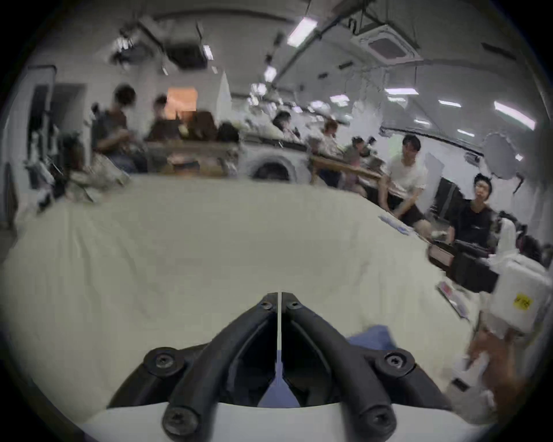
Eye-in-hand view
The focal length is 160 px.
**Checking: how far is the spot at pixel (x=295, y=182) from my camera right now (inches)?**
57.4

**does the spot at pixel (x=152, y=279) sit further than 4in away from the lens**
yes

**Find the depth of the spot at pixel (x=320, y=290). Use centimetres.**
31.4

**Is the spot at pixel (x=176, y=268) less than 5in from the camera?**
no

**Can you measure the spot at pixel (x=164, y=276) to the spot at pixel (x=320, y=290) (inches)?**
12.4

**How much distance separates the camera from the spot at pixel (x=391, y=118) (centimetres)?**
525.9

